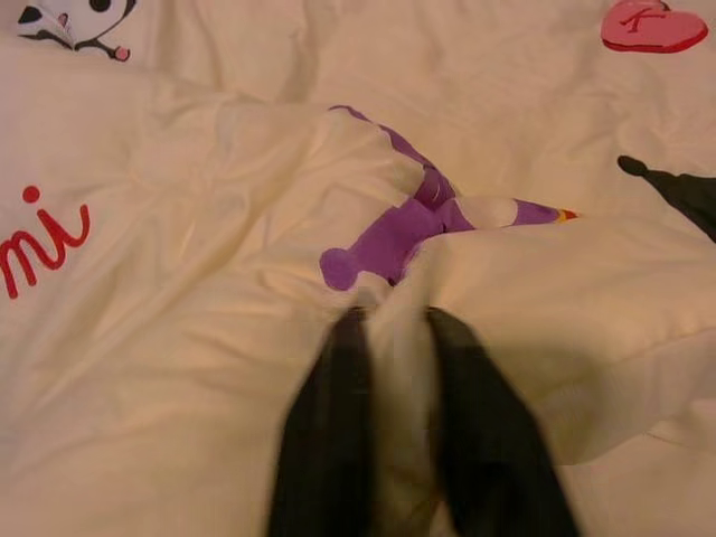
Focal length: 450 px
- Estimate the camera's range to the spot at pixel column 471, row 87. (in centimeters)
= 32.1
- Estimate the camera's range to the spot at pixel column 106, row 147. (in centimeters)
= 18.8
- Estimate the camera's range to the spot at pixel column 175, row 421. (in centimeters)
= 9.3
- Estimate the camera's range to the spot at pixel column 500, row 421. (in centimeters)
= 7.1
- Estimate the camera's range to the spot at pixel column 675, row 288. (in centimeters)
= 10.7
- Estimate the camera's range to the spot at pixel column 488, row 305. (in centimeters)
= 11.1
